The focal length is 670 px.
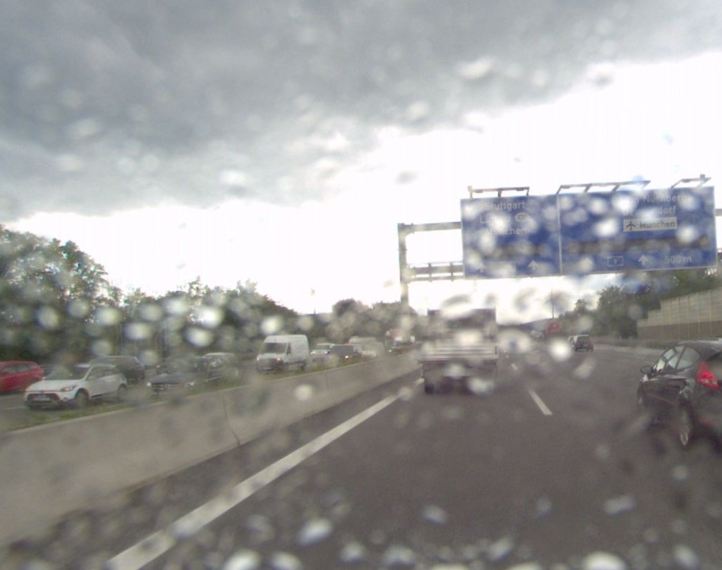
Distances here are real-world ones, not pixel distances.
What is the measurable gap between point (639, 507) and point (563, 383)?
52.4ft

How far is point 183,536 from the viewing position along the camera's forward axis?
216 inches

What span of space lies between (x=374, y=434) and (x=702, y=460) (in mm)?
5161

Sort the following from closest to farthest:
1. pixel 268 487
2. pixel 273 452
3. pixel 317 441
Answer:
pixel 268 487, pixel 273 452, pixel 317 441

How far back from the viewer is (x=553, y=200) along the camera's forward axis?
44.2 metres

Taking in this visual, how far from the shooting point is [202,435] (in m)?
9.23

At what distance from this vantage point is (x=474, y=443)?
30.8 feet

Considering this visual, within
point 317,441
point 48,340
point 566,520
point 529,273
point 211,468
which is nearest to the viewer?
point 566,520

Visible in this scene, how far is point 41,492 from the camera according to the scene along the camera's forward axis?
6.14m

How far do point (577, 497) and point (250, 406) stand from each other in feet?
20.8

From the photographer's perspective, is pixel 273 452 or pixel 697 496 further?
pixel 273 452

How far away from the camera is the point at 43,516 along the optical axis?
5962mm

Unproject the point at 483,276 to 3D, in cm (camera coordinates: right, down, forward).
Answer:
(855, -55, 4493)

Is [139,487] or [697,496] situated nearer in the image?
[697,496]

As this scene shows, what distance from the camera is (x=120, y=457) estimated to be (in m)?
7.42

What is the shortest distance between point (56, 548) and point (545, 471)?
465cm

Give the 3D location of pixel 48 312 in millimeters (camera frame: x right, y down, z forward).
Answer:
(-33641, 3357, 82546)

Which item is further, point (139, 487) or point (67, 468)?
point (139, 487)

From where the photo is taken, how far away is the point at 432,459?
8.29 meters

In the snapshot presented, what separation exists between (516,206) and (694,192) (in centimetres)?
1191

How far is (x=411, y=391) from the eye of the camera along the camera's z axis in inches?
765

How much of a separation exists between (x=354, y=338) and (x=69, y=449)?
6941 cm

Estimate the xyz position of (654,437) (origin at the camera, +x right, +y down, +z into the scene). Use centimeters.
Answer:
(435, 221, 919)
